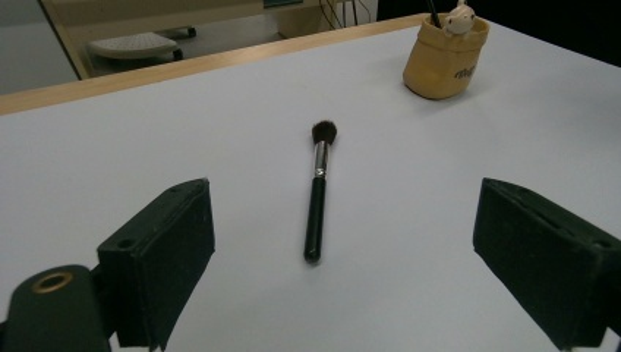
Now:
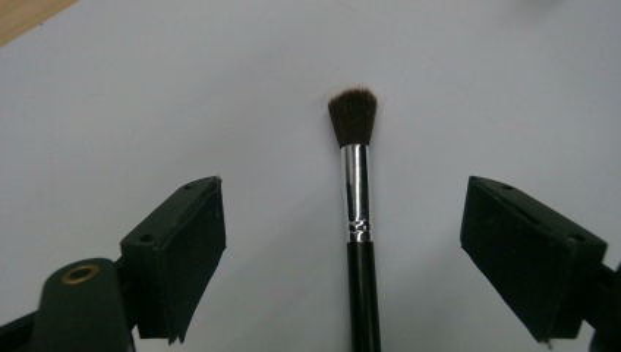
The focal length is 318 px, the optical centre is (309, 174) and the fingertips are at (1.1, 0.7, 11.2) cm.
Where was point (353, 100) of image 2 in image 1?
[325, 124]
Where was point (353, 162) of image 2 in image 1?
[320, 148]
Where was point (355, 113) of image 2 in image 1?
[326, 128]
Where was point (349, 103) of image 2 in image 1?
[323, 125]
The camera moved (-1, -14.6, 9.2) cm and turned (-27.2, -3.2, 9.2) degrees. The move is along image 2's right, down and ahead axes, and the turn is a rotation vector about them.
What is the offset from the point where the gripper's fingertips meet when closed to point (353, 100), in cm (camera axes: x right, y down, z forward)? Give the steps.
In image 1: (325, 124)
Lens distortion: small
Without the rotation = (325, 124) rotated by (27.2, 3.2, -9.2) degrees = (324, -62)
Shift in y = -62 - 100 = -162 px
Pixels from centre = -62 - 174 = -236 px
Depth = (focal length * move down - pixels from centre * move ahead) / shift = (318 * (-14.6) - (-236) * 9.2) / (-162) = (-4642.8 - (-2171.2)) / (-162) = -2471.6 / (-162) = 15.3 cm
Right of the camera = (x - centre x) * depth / focal length = (353 - 309) * 15.3 / 318 = 2.1 cm
Down from the camera = (y - centre y) * depth / focal length = (100 - 174) * 15.3 / 318 = -3.6 cm
Offset = (right, down, depth) - fingertips = (2.1, -3.6, 15.3) - (1.1, 0.7, 11.2) = (1.0, -4.3, 4.1) cm
Between the fingers? no
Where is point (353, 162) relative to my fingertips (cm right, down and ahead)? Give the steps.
In image 1: (320, 148)
Lens distortion: small
Without the rotation = (320, 148) rotated by (27.2, 3.2, -9.2) degrees = (323, -27)
Shift in y = -27 - 162 = -189 px
Pixels from centre = -27 - 174 = -201 px
Depth = (focal length * move down - pixels from centre * move ahead) / shift = (318 * (-14.6) - (-201) * 9.2) / (-189) = (-4642.8 - (-1849.2)) / (-189) = -2793.6 / (-189) = 14.8 cm
Right of the camera = (x - centre x) * depth / focal length = (353 - 309) * 14.8 / 318 = 2.0 cm
Down from the camera = (y - centre y) * depth / focal length = (162 - 174) * 14.8 / 318 = -0.6 cm
Offset = (right, down, depth) - fingertips = (2.0, -0.6, 14.8) - (1.1, 0.7, 11.2) = (0.9, -1.3, 3.6) cm
Between the fingers? no
